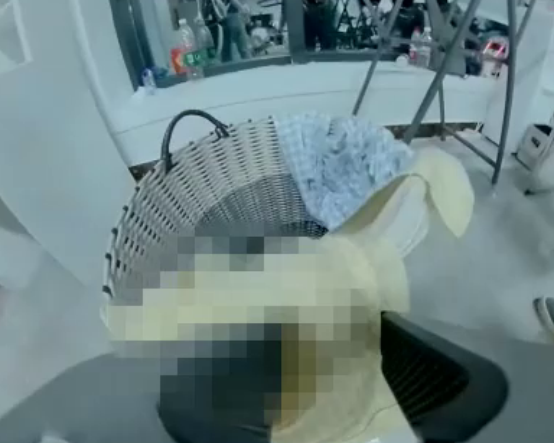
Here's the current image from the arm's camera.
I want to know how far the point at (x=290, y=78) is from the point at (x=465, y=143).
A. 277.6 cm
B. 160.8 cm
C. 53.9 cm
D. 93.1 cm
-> D. 93.1 cm
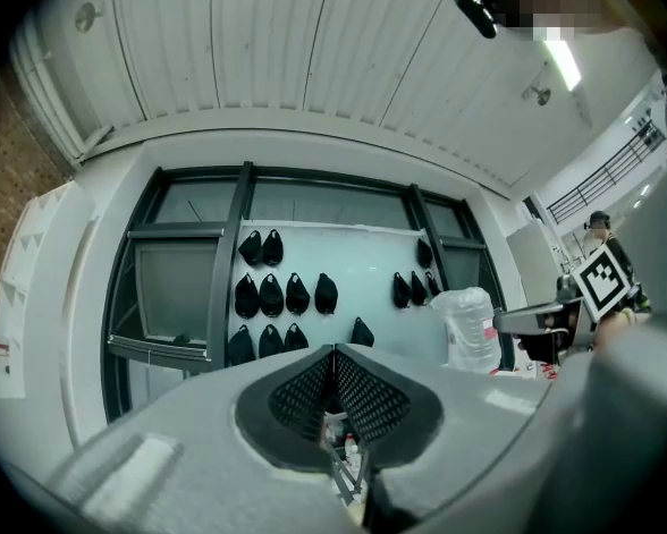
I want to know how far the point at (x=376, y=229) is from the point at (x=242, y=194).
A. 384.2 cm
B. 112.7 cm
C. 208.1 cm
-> B. 112.7 cm
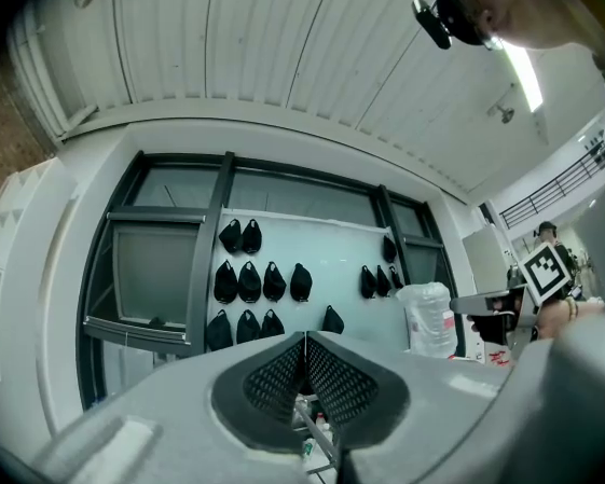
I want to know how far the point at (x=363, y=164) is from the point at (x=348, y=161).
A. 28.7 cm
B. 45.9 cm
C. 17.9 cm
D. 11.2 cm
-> C. 17.9 cm
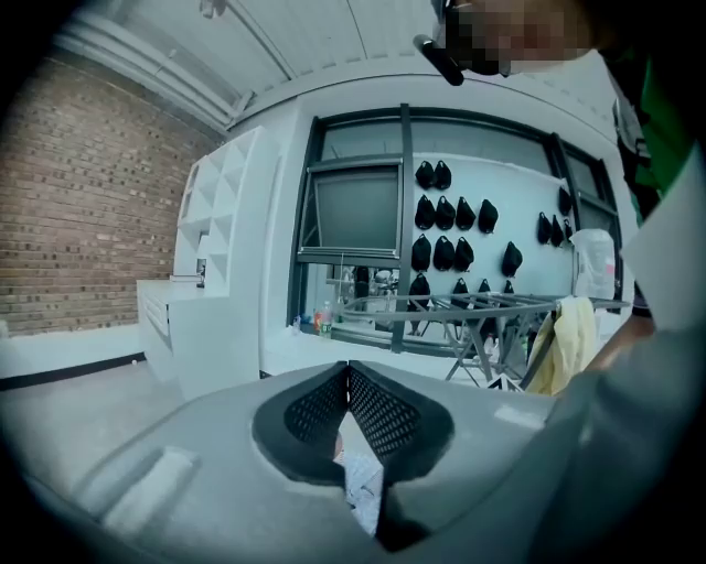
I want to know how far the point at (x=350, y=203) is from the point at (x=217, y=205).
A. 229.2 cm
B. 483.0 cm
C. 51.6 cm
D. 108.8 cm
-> D. 108.8 cm
